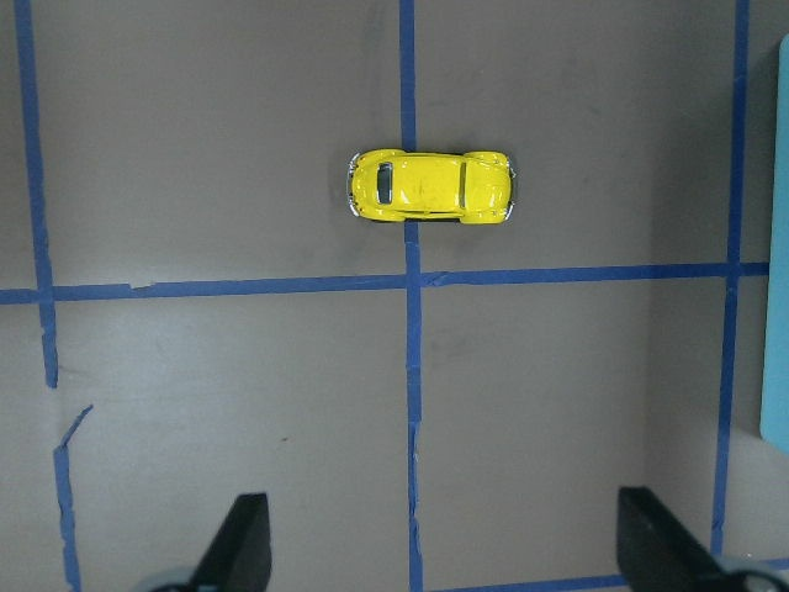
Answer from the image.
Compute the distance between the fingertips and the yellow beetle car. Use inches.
The gap is 9.4 in.
